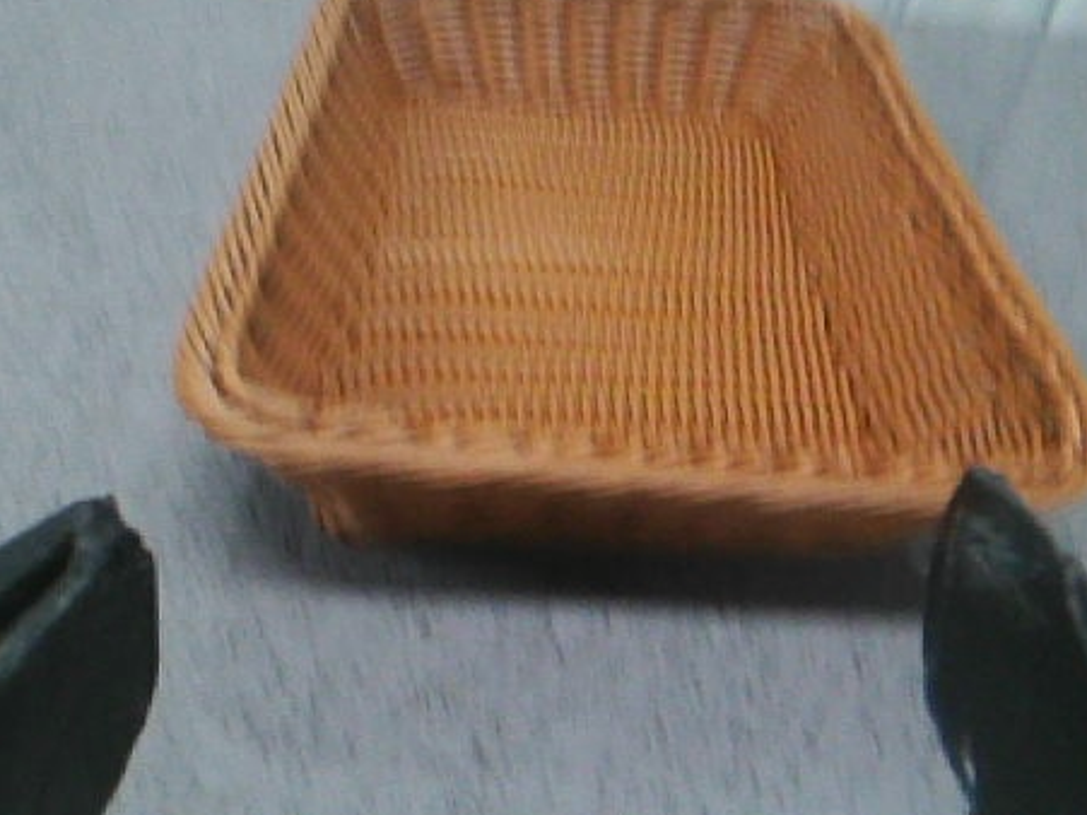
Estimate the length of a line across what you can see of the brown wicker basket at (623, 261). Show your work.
True size ≈ 23.8 cm
Edge pixels: (220, 248), (1013, 266)
Apparent size = √((1013 − 220)² + (266 − 248)²) = 793 px
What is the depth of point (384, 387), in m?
0.376
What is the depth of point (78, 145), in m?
0.490
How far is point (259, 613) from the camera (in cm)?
31.2
